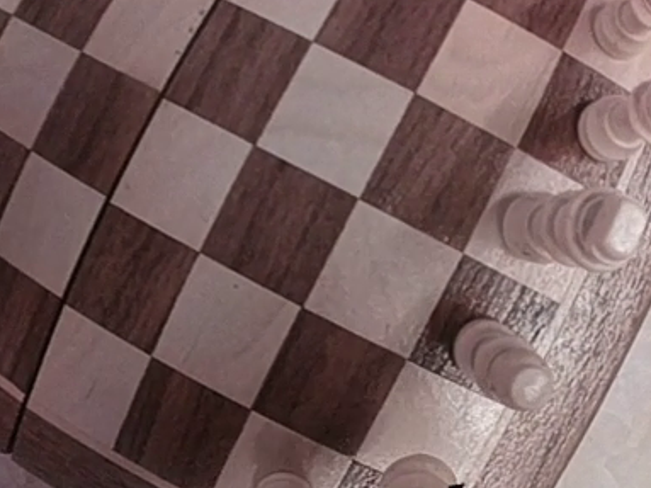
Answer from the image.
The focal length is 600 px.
Operator: What is the distance between the camera and point (7, 41)?
A. 155 millimetres
B. 79 millimetres
Robot: A. 155 millimetres
Operator: Range to point (34, 90)?
A. 26 millimetres
B. 48 millimetres
C. 86 millimetres
D. 154 millimetres
Robot: D. 154 millimetres
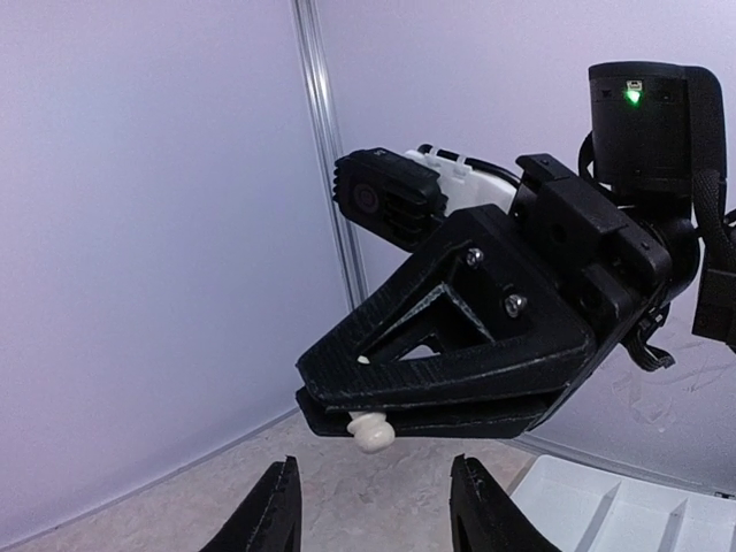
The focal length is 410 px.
Operator: What is the distance between the camera and point (261, 298)?
A. 1269 millimetres
B. 2521 millimetres
C. 639 millimetres
D. 5009 millimetres
Robot: C. 639 millimetres
Operator: Range to point (510, 265)?
A. 54 millimetres
B. 79 millimetres
C. 115 millimetres
Robot: C. 115 millimetres
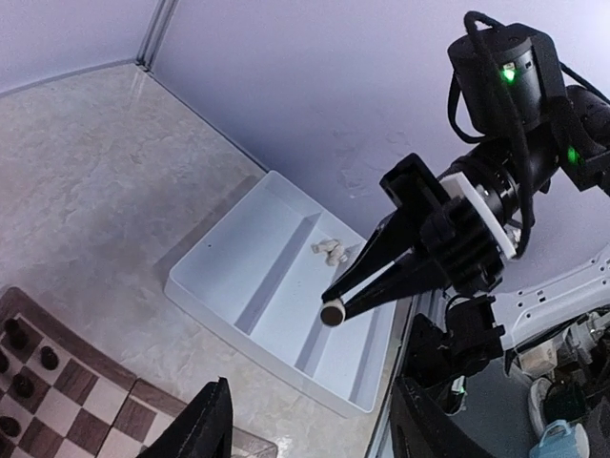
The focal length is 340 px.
Operator: What is the distance between the camera and point (179, 191)?
A. 224 millimetres
B. 435 millimetres
Robot: B. 435 millimetres
Operator: Range to point (228, 151)?
A. 549 millimetres
B. 270 millimetres
Robot: A. 549 millimetres
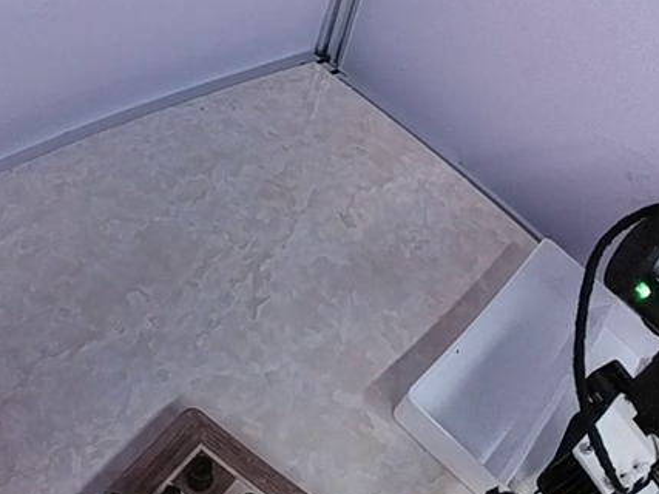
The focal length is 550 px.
Operator: What is the distance between the camera and point (272, 115)?
A. 2123 millimetres
B. 1146 millimetres
C. 619 millimetres
Robot: C. 619 millimetres
Operator: Range to point (206, 419)?
A. 346 millimetres
B. 158 millimetres
C. 756 millimetres
Robot: A. 346 millimetres
